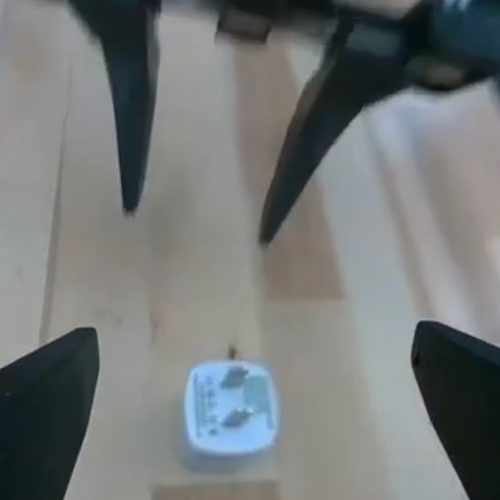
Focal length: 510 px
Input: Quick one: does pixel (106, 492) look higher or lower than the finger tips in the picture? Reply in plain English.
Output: Pixel (106, 492) is lower in the picture.
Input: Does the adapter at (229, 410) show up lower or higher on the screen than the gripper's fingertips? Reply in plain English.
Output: In the shot, the adapter at (229, 410) appears lower than the gripper's fingertips.
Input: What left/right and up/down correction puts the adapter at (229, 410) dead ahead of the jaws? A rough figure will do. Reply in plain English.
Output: The planar move that aligns the end effector with the adapter at (229, 410) is 1 centimeter left and 5 centimeters down.
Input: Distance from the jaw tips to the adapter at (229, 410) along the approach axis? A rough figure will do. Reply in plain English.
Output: Ignoring sideways offset, the adapter at (229, 410) is ahead of the fingertips along the gripper's pointing direction by 4 centimeters.
